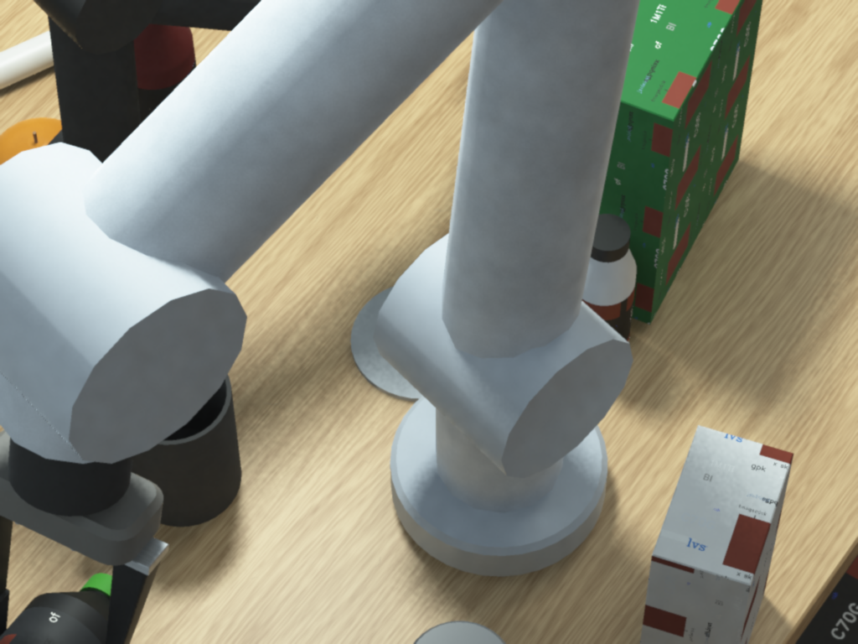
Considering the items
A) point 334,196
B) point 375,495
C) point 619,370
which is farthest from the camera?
point 334,196

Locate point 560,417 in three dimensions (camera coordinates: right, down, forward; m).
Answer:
(0.079, 0.057, 1.581)

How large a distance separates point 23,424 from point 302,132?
0.677 feet

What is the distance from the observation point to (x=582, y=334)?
1.553m

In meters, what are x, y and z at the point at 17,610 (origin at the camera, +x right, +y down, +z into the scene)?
(-0.266, 0.186, 1.689)

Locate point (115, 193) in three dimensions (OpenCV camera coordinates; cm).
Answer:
(-15.0, -6.2, 125.1)

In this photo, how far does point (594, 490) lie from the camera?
1698 millimetres

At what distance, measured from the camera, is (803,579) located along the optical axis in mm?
1700

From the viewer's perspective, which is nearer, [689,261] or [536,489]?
[536,489]

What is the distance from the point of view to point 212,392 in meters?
1.310

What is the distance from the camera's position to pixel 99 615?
1461mm

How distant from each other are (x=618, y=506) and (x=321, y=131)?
1.833 ft

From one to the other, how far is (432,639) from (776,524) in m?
0.223

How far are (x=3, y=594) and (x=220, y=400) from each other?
0.295m

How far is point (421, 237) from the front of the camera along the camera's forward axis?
1857mm

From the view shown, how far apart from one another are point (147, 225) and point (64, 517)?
0.618 feet

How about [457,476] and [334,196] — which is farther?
[334,196]

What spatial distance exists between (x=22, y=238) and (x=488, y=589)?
1.797 feet

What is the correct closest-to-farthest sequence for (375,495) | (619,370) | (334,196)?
1. (619,370)
2. (375,495)
3. (334,196)

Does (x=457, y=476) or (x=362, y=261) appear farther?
(x=362, y=261)

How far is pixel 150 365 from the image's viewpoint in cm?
125.1

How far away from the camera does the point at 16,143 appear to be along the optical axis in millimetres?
1812

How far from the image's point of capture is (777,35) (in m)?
1.962
